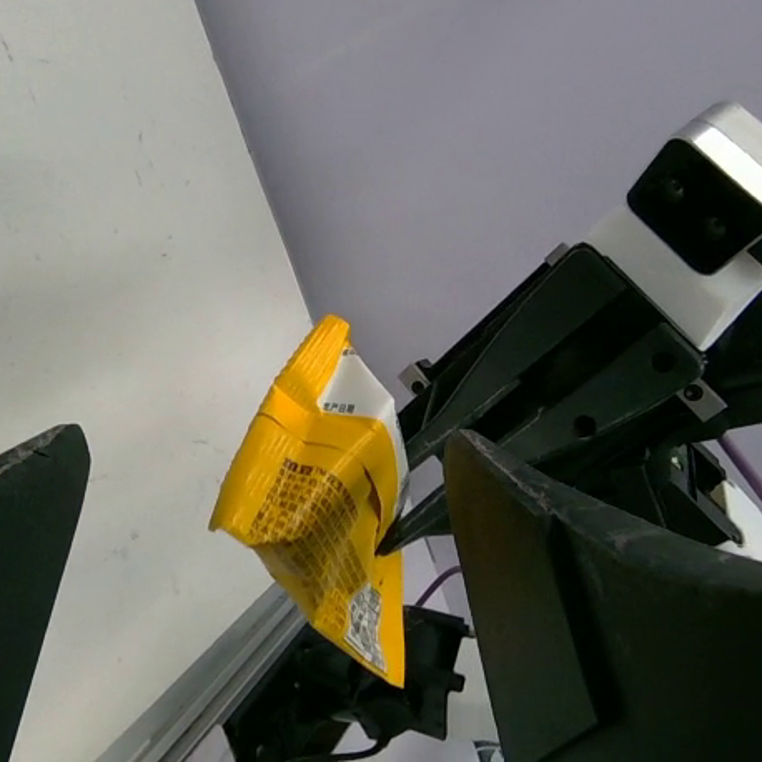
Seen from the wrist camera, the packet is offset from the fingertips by 11 mm to the right.
